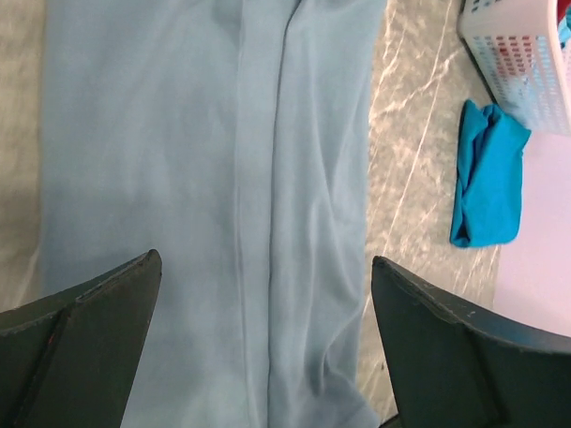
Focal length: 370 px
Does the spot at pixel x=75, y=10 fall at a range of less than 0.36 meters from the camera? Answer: Yep.
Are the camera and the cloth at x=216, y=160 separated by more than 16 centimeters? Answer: Yep.
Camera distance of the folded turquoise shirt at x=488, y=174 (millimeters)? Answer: Maybe 522 millimeters.
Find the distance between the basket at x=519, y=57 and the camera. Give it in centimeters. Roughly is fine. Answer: Roughly 44 centimeters.
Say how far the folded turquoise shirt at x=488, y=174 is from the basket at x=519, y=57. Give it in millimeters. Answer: roughly 155 millimeters
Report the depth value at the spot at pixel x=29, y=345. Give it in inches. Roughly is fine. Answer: The depth is 3 inches.
